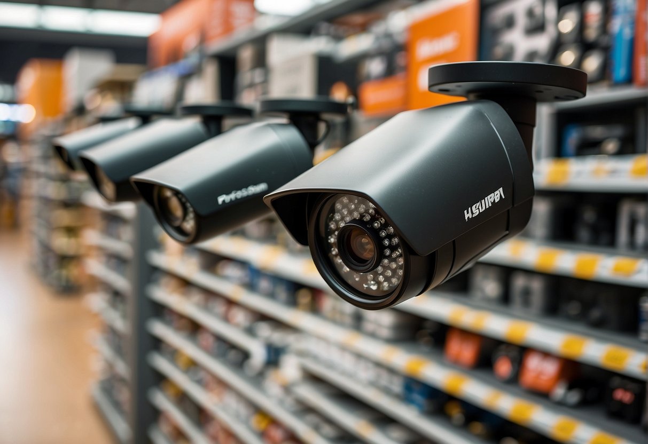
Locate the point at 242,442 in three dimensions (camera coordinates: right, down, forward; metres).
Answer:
(-0.42, 1.13, 3.20)

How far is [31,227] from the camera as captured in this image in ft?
35.8

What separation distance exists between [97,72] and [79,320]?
9.96 feet

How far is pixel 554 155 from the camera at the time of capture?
78.4 inches

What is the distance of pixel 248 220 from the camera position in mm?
993

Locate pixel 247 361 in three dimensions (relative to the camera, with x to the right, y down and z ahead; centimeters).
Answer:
(-41, 75, 333)

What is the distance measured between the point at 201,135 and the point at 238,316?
2.26 m

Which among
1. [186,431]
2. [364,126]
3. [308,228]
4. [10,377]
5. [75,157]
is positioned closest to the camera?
[308,228]

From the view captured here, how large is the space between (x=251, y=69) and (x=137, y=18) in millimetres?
13163

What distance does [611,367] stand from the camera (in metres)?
1.52

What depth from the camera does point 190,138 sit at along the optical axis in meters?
1.19

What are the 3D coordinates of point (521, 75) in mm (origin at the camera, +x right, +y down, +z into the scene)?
(233, -173, 733)

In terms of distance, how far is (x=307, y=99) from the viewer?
39.7 inches

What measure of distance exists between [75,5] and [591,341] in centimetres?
1492

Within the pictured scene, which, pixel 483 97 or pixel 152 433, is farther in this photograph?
pixel 152 433

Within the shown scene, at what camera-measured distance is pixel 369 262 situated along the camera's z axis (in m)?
0.71

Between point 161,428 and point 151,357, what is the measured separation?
45 cm

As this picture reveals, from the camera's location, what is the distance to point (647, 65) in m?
1.54

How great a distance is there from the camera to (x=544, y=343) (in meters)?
1.71

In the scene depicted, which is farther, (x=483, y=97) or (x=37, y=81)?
(x=37, y=81)

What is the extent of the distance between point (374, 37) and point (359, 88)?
429mm

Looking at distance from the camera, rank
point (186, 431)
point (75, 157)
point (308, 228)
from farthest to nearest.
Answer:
point (186, 431)
point (75, 157)
point (308, 228)

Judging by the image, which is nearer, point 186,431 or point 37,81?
point 186,431
